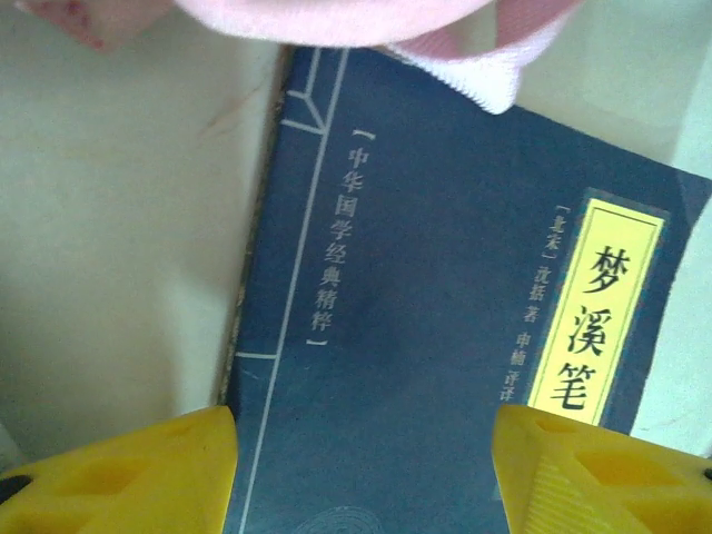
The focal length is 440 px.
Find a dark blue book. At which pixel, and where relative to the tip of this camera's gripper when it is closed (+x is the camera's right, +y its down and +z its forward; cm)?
[446, 290], offset (2.1, -2.9, 1.6)

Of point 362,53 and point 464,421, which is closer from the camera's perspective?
point 362,53

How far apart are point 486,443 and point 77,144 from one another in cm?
12.4

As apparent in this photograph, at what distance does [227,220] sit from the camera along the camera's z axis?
0.092 meters

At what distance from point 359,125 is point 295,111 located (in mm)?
14

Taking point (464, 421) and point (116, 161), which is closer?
point (116, 161)

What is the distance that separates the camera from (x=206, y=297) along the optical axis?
93 mm

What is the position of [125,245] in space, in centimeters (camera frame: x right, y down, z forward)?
(-4.5, -0.4, 8.5)

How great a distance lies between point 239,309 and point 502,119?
75 millimetres

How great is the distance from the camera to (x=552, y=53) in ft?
0.378

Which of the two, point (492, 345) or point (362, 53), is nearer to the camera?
point (362, 53)

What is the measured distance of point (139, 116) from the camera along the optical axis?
81 mm

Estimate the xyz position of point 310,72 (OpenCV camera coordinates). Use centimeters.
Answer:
(-0.9, -3.8, 8.6)

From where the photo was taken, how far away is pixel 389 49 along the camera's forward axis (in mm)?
90

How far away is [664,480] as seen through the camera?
0.205ft

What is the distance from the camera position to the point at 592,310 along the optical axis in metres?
0.129

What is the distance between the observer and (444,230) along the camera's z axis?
106 mm

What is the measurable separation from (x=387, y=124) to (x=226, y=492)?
8.3 cm
